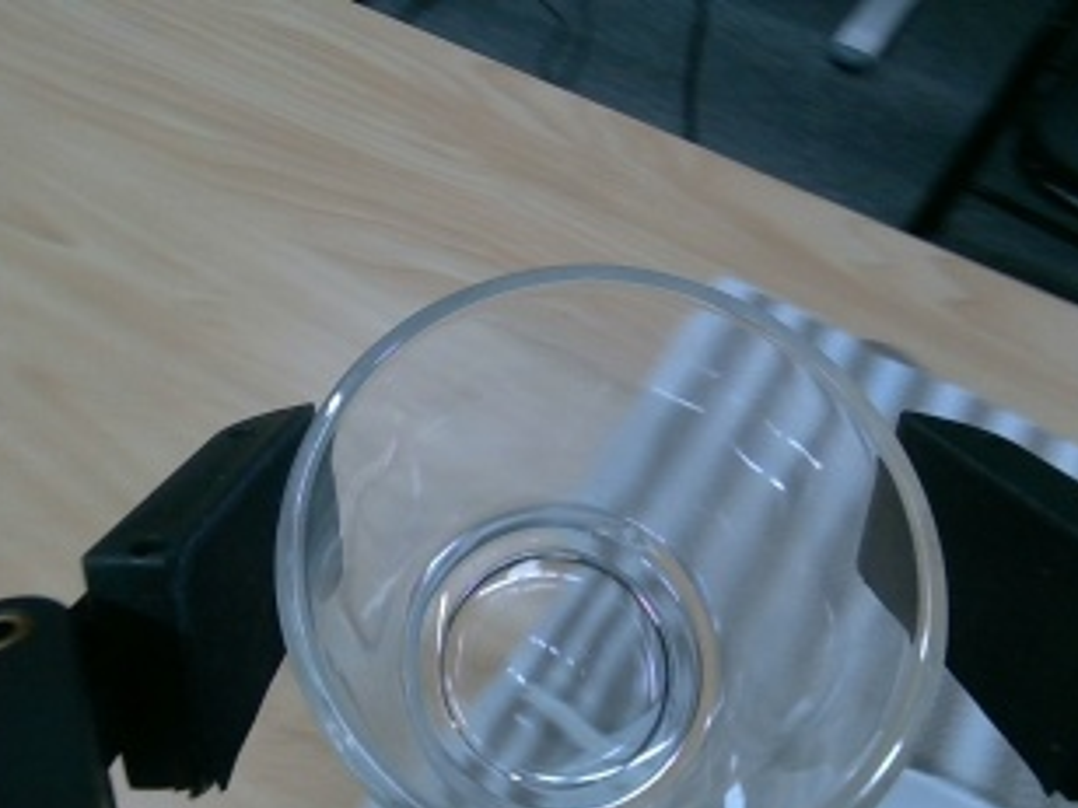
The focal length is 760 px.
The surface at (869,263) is 0 millimetres above the tabletop.
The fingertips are 148 millimetres off the tabletop.
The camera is 250 millimetres above the tabletop.
